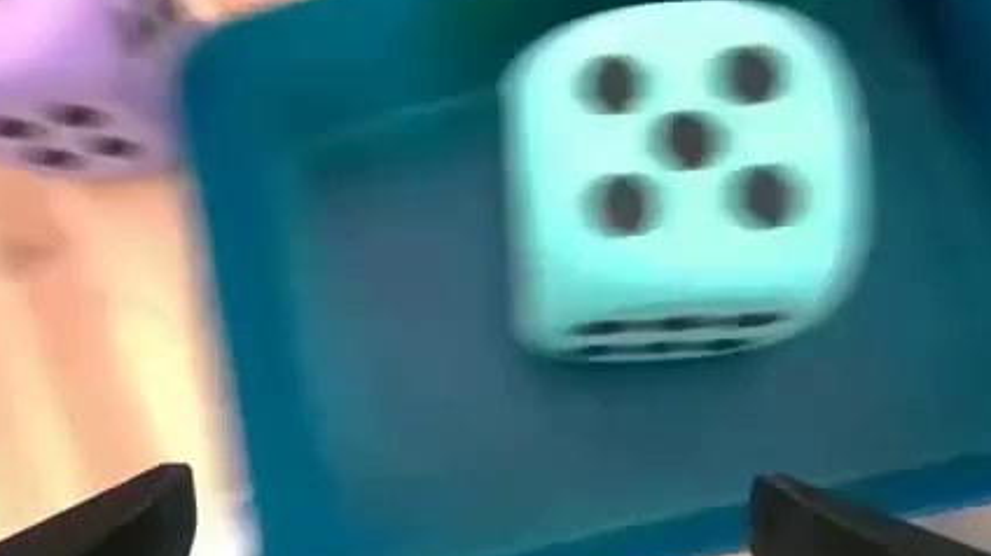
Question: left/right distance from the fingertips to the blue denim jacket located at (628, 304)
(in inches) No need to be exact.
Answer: can't see any blue denim jacket

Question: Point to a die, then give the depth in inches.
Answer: (681, 181), 7 inches

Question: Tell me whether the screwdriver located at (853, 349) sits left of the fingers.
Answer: can't see any screwdriver

